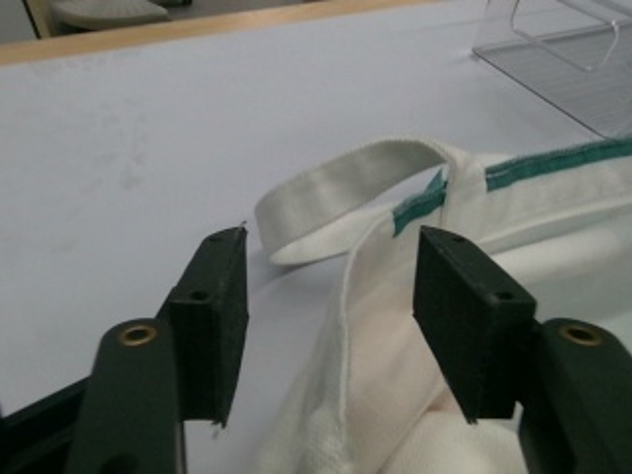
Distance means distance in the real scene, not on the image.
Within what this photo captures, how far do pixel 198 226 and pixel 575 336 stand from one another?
188 mm

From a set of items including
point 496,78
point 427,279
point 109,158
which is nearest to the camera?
point 427,279

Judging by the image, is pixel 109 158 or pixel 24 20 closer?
pixel 109 158

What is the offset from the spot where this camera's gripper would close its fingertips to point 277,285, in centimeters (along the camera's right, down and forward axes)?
(-2.1, 1.6, 9.0)

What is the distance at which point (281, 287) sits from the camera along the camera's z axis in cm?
20.3

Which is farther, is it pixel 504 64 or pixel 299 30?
pixel 299 30

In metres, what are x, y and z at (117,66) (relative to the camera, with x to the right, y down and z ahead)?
(-0.160, -0.138, 0.334)

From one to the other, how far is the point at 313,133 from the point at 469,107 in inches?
4.93

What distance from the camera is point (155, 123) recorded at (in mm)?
285

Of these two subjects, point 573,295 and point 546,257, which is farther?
point 573,295

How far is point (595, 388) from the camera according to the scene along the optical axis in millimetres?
59

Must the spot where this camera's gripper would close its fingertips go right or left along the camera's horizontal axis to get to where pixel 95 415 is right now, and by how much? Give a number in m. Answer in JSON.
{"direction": "left", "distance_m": 0.030}

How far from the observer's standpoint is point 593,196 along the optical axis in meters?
0.20

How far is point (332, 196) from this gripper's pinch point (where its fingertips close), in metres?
0.06

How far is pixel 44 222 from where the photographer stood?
0.22 meters

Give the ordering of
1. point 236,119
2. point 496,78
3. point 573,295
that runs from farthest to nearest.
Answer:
point 496,78 > point 236,119 > point 573,295

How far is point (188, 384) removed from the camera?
0.248 ft

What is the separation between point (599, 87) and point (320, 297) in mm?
264

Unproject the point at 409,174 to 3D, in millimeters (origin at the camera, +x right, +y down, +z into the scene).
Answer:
(36, -24, 169)

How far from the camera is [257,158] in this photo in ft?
0.88

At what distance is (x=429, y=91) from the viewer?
13.43 inches

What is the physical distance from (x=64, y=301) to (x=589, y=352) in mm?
198

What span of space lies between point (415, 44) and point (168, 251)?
12.15 inches

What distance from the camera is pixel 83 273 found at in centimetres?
19.8

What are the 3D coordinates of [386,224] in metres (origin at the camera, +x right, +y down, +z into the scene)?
(0.022, -0.004, 0.139)

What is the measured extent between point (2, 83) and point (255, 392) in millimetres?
306

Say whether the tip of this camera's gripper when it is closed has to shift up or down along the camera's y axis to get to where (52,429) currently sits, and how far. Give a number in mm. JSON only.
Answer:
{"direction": "down", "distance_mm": 22}
